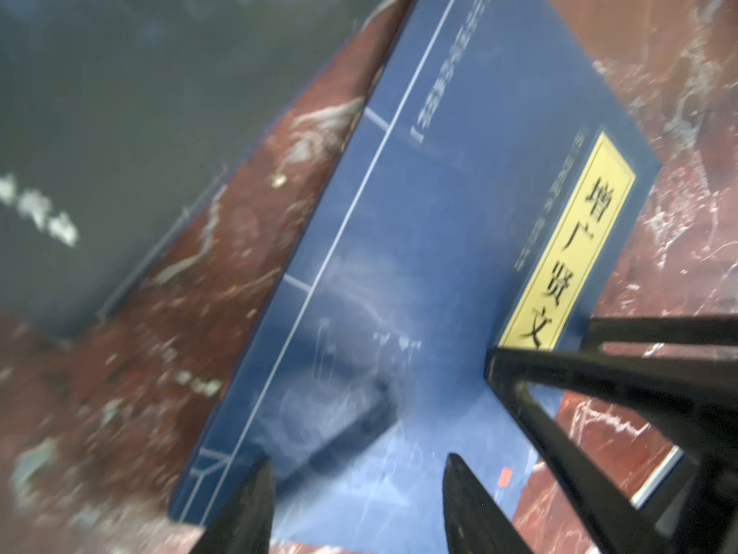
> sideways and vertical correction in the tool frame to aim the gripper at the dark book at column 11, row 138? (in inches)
left 3 in, up 3 in
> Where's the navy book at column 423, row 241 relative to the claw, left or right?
right
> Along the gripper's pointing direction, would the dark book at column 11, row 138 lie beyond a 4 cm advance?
no
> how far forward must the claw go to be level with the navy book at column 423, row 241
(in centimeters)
4 cm
